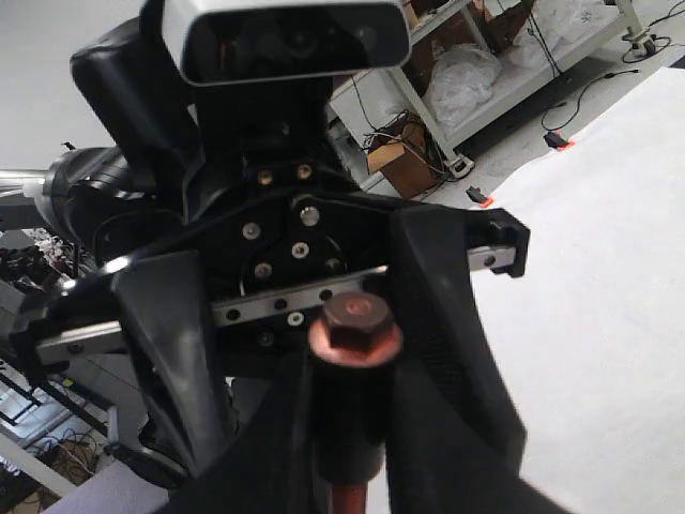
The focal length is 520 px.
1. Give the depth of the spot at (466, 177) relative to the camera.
258.0 centimeters
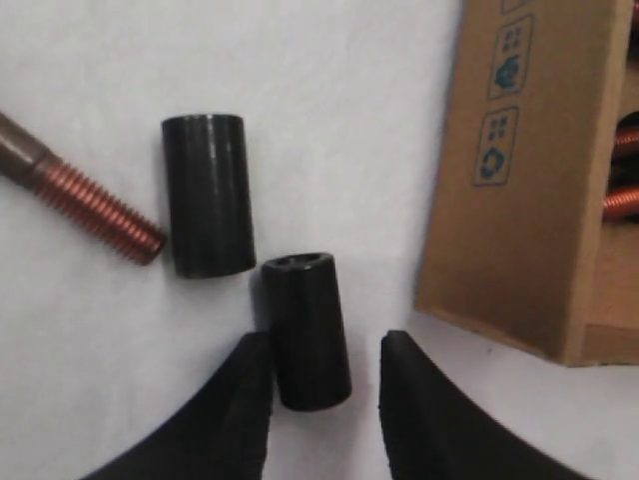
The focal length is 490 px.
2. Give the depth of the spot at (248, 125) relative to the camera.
12.4 centimeters
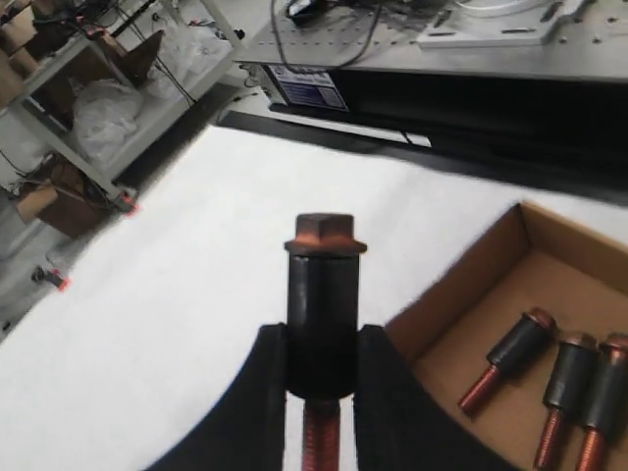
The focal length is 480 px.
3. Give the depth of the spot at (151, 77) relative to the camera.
265.1 centimeters
